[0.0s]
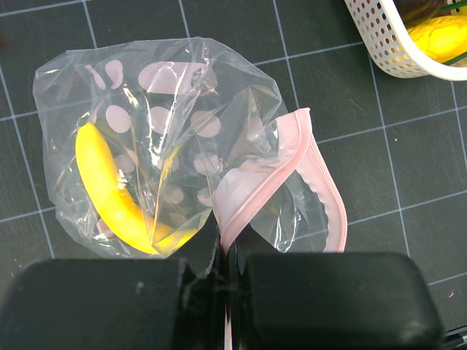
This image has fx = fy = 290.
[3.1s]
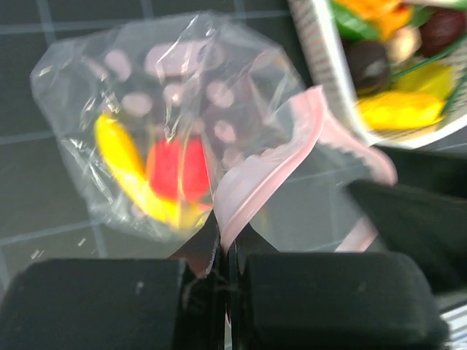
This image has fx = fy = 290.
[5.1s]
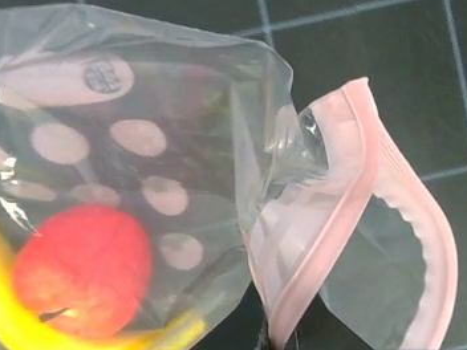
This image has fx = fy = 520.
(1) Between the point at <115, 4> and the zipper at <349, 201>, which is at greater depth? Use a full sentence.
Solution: Measured from the camera, the farther of the point at <115, 4> and the zipper at <349, 201> is the point at <115, 4>.
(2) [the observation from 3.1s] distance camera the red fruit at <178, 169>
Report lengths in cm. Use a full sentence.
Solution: From where the picture was taken, the red fruit at <178, 169> is about 30.3 centimeters away.
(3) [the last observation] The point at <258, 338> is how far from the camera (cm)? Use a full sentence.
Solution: The camera sees the point at <258, 338> at a depth of 9.1 centimeters.
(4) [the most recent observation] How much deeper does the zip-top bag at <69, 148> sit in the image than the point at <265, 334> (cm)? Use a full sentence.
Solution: Along the optical axis, the zip-top bag at <69, 148> is offset behind the point at <265, 334> by 22.3 centimeters.
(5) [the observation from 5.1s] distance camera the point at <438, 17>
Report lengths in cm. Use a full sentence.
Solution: The point at <438, 17> appears at a camera distance of 30.5 centimeters.
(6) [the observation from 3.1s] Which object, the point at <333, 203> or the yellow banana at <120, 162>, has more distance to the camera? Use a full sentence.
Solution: For the point at <333, 203> versus the yellow banana at <120, 162>, the deeper object is the point at <333, 203>.
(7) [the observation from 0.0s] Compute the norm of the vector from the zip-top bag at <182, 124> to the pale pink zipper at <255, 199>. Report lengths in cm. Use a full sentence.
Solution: The distance of the zip-top bag at <182, 124> from the pale pink zipper at <255, 199> is about 20.8 centimeters.
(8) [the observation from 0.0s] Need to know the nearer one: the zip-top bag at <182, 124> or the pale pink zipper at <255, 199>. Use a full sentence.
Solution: Comparing how far the zip-top bag at <182, 124> and the pale pink zipper at <255, 199> are from the camera, the nearer is the pale pink zipper.
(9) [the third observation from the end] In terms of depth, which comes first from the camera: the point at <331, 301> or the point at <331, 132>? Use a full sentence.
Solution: Weighing the point at <331, 301> against the point at <331, 132> for camera distance, the nearer is the point at <331, 301>.
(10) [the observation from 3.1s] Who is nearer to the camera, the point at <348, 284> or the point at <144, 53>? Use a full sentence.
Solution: Of the two, the point at <348, 284> and the point at <144, 53>, the one nearest the camera is the point at <348, 284>.
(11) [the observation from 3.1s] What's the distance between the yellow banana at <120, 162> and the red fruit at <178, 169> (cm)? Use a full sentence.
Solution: As the crow flies, the yellow banana at <120, 162> to the red fruit at <178, 169> is 6.3 centimeters.
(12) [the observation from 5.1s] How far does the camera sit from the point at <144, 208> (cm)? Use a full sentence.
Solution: The camera sees the point at <144, 208> at a depth of 31.2 centimeters.
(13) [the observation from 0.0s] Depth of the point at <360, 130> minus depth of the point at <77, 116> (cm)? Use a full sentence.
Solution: The depth gap between the point at <77, 116> and the farther point at <360, 130> is 4.8 centimeters.
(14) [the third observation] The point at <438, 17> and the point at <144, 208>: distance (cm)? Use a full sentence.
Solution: Measured point to point, the point at <438, 17> and the point at <144, 208> are 20.8 centimeters apart.
